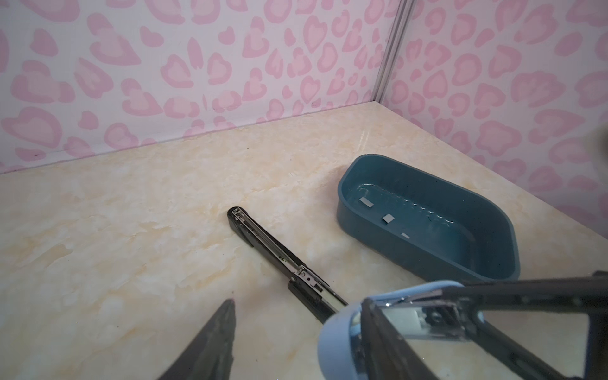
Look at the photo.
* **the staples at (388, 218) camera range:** 37.7 centimetres.
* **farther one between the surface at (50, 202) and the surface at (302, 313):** The surface at (50, 202).
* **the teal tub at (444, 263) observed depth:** 26.3 centimetres.
